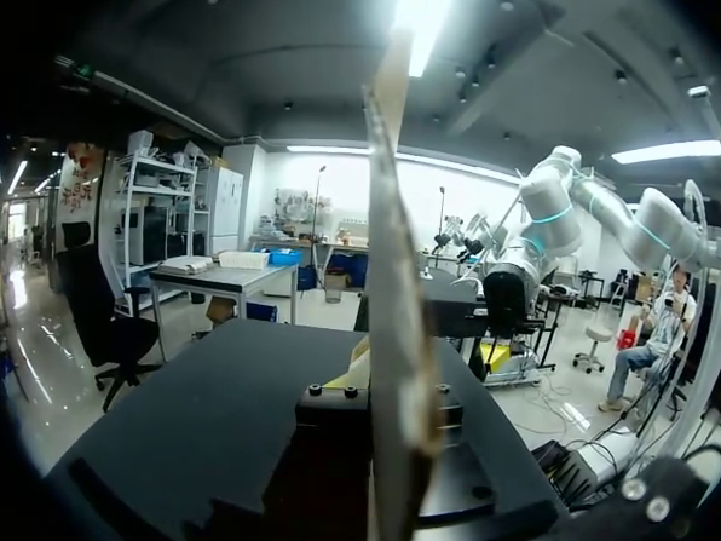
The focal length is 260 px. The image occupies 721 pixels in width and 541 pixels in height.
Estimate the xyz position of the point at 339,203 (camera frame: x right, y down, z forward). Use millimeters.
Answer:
(-406, -1249, 4665)

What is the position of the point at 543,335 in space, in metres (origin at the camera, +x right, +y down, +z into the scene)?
(2.190, 0.788, 2.407)

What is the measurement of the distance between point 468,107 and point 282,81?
8.810 feet

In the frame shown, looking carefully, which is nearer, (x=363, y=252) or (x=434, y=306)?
(x=434, y=306)

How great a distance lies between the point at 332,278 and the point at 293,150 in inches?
104.37

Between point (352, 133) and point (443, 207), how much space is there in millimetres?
2201

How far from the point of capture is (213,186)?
3118 mm

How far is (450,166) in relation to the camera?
4.517m

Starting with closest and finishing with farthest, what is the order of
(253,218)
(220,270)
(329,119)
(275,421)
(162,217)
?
(275,421) < (220,270) < (162,217) < (329,119) < (253,218)

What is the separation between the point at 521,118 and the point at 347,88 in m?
2.748

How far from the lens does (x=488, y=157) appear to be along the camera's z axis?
158.00 inches

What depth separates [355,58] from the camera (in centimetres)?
230.1

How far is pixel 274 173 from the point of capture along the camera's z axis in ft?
14.941

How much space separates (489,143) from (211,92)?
479.7 centimetres

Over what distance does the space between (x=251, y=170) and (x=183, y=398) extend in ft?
14.357

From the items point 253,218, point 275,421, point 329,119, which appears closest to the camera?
point 275,421

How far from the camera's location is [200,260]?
57.27 inches

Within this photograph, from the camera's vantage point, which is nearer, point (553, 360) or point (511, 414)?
point (511, 414)

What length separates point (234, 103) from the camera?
3.089 meters

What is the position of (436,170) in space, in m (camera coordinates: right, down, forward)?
(1.465, -1.992, 4.586)

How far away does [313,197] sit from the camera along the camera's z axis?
4.657 m

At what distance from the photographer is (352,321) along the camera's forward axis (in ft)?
9.504

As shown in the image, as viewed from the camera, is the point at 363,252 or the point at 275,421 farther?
the point at 363,252
